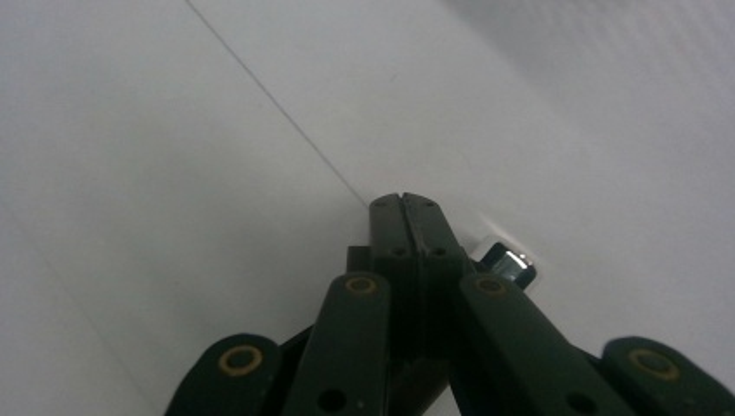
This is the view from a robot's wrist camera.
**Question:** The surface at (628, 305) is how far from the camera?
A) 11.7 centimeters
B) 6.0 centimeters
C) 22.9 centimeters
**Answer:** A

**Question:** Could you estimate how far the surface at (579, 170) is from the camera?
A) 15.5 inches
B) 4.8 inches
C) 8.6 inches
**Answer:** B

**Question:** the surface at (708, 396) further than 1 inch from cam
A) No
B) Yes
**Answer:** B

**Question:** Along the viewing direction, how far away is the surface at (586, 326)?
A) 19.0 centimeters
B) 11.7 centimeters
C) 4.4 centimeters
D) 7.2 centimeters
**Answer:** B

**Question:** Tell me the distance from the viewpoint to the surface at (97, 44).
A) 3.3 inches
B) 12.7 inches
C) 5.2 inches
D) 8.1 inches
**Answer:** C

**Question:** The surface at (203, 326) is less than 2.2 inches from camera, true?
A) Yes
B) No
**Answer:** B

